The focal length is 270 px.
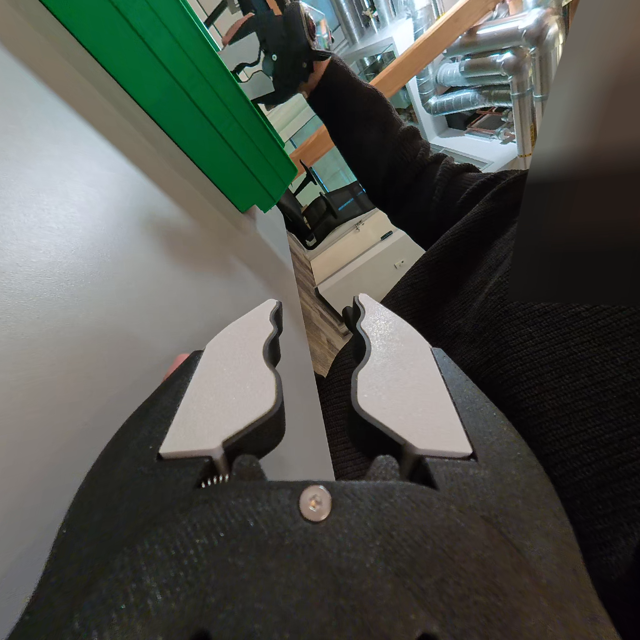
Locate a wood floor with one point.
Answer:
[311,311]

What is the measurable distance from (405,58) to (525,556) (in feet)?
10.566

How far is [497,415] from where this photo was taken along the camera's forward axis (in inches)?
2.74

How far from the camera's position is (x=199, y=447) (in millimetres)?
63

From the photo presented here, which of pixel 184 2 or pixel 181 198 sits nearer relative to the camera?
pixel 181 198

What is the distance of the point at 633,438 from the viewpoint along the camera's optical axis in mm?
189

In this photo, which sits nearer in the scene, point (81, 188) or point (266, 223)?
point (81, 188)

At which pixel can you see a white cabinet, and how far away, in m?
[356,263], 3.290 m

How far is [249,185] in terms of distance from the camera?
1.183ft

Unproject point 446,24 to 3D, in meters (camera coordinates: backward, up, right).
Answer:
(-2.164, 2.378, 1.017)

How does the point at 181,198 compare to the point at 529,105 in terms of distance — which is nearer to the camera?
the point at 181,198

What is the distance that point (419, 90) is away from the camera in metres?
3.376

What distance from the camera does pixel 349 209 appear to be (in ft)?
7.130

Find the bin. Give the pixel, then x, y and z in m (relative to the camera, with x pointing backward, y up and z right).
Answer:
(194, 114), at (-0.306, 0.234, -0.143)

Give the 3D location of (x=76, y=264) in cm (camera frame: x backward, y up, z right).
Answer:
(-13.2, 2.7, -11.9)

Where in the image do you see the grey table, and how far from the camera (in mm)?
[104,277], 141 mm

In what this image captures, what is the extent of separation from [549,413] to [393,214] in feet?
1.218

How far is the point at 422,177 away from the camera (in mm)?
424

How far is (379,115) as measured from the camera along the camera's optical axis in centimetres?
41.3

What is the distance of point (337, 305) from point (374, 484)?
3499 mm

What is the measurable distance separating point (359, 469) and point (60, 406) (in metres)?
0.217
